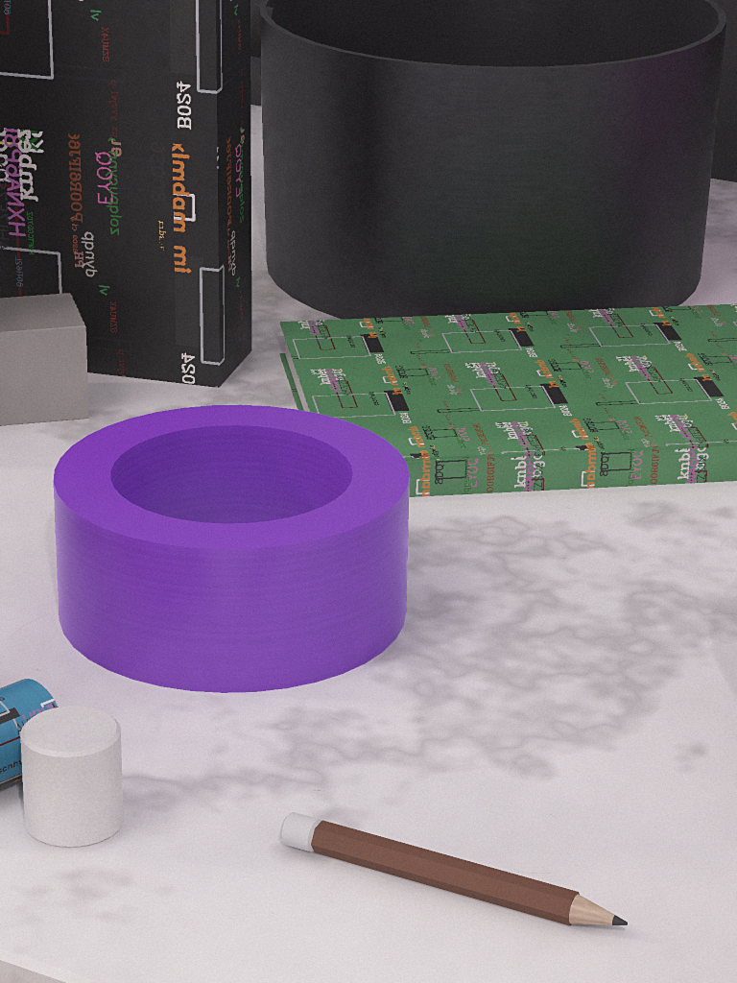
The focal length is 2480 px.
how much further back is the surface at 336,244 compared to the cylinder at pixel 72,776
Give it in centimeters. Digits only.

37.3

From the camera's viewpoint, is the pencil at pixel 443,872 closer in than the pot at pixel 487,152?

Yes

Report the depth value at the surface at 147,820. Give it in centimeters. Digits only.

68.0

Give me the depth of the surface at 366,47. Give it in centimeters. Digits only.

115.0

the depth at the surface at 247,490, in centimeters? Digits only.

82.1

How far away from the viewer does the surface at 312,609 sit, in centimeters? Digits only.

74.2

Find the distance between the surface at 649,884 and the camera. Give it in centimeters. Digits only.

65.5

